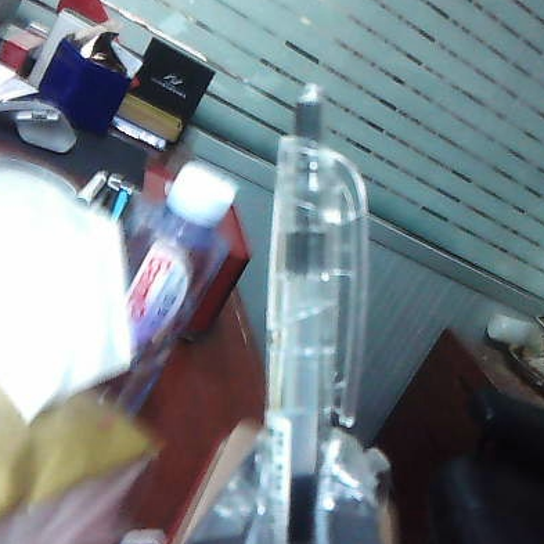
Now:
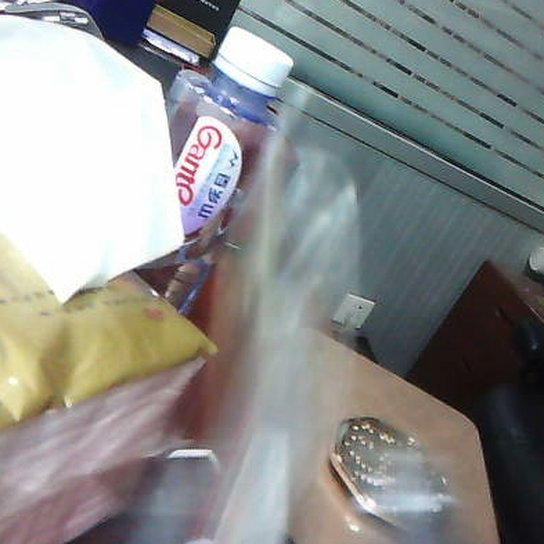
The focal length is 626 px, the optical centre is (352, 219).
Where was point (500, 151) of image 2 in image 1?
[457, 224]
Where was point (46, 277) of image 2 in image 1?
[14, 399]
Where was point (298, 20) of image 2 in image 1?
[261, 103]
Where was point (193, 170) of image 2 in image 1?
[144, 293]
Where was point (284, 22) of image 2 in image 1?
[248, 105]
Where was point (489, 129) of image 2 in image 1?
[445, 203]
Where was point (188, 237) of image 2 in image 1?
[139, 348]
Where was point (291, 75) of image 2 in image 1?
[255, 154]
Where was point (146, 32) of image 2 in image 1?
[115, 119]
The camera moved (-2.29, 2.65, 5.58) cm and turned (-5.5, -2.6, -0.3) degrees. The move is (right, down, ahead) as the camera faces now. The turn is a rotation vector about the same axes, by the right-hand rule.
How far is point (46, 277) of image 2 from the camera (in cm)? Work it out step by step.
Same point in image 1: (14, 399)
Lens distortion: small
Without the rotation = (14, 399) rotated by (5.5, 2.6, 0.3) degrees = (56, 331)
Shift in y = 331 − 277 = 54 px
Pixels from centre = 331 − 219 = 112 px
Depth = (focal length × move down − pixels from centre × move ahead) / shift = (626 × 2.65 − 112 × 5.58) / 54 = (1658.9 − 624.96) / 54 = 1033.94 / 54 = 19.1 cm
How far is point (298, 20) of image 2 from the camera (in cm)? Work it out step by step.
Same point in image 1: (261, 103)
Lens distortion: small
Without the rotation = (261, 103) rotated by (5.5, 2.6, 0.3) degrees = (289, 40)
Shift in y = 40 − 20 = 20 px
Pixels from centre = 40 − 219 = -179 px
Depth = (focal length × move down − pixels from centre × move ahead) / shift = (626 × 2.65 − (-179) × 5.58) / 20 = (1658.9 − (-998.82)) / 20 = 2657.72 / 20 = 132.9 cm
